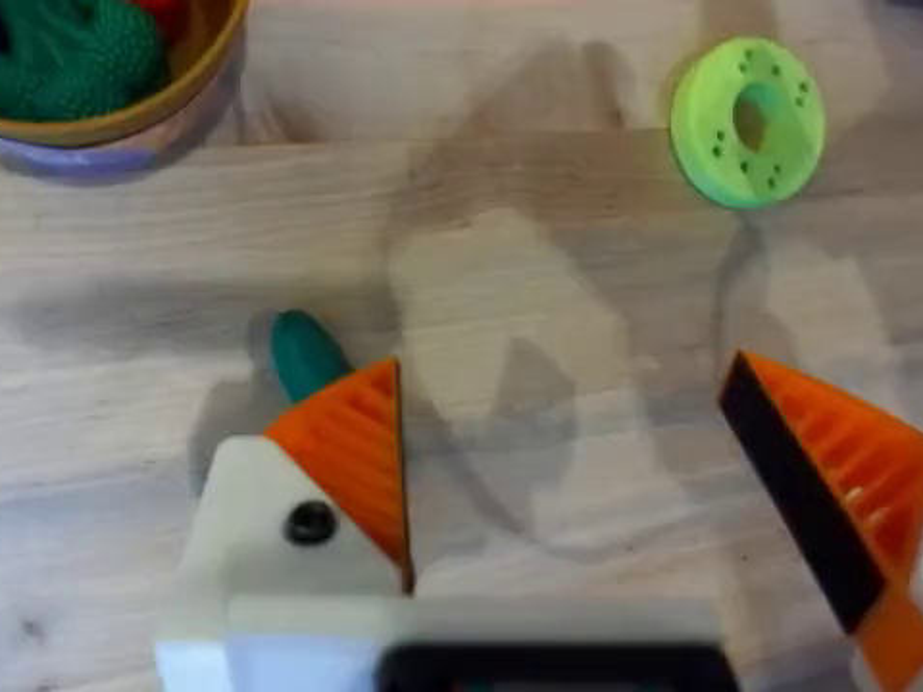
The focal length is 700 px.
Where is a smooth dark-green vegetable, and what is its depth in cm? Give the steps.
Location: (302, 356)
Edge pixels: (273, 367), (329, 334)
Size in the image = √((329 − 273)² + (367 − 334)²) = 65 px
Real size ≈ 2.8 cm
Depth = focal length × real size ÷ size in the image = 700 × 2.8 ÷ 65 = 30.2 cm
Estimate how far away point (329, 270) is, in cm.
33.0
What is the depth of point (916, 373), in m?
0.430
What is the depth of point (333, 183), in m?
0.330
